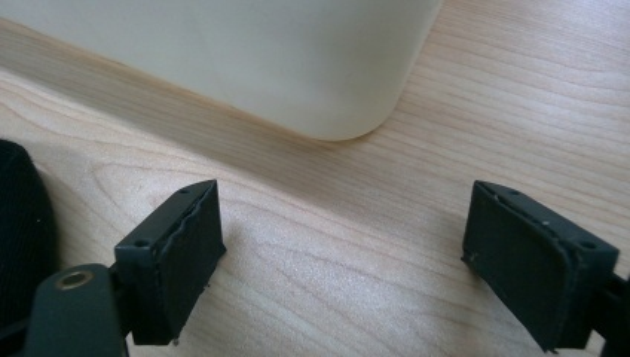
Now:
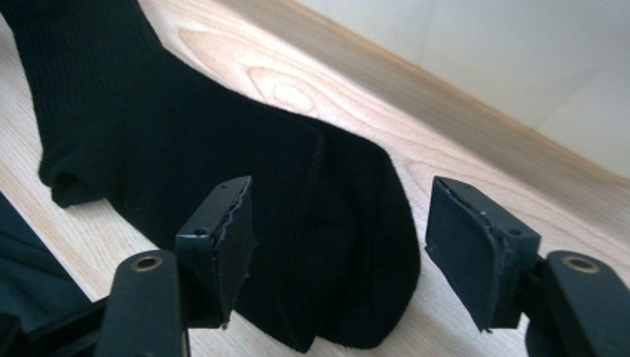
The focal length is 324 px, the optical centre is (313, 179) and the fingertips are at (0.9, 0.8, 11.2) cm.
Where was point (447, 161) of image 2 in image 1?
[144, 157]
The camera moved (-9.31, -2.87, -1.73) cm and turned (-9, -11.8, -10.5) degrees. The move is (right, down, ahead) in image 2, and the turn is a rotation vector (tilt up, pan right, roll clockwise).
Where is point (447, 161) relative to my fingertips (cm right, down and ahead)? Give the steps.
Same point in image 1: (144, 157)
Lens distortion: small
Without the rotation = (144, 157) rotated by (9, 11.8, 10.5) degrees = (229, 85)
Disparity in x = 229 - 447 = -218 px
Pixels from centre = 229 - 313 = -84 px
Depth = (focal length * move right - pixels from centre * move ahead) / disparity = (324 * (-9.31) - (-84) * (-1.73)) / (-218) = (-3016.44 - 145.32) / (-218) = -3161.76 / (-218) = 14.5 cm
Right of the camera = (x - centre x) * depth / focal length = (447 - 313) * 14.5 / 324 = 6.0 cm
Down from the camera = (y - centre y) * depth / focal length = (161 - 179) * 14.5 / 324 = -0.8 cm
Offset = (right, down, depth) - fingertips = (6.0, -0.8, 14.5) - (0.9, 0.8, 11.2) = (5.1, -1.6, 3.3) cm
Between the fingers? no
